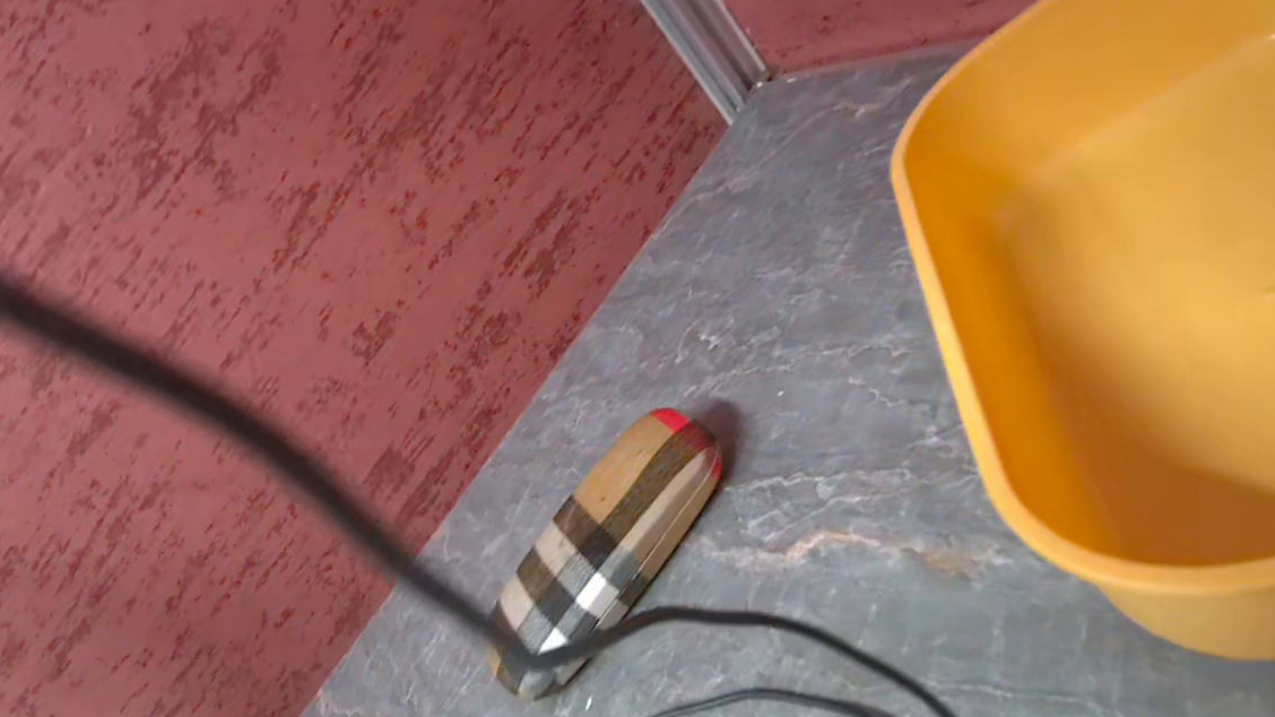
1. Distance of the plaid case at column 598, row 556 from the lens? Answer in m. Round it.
About 0.37 m.
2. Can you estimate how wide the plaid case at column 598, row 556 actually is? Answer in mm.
About 60 mm.
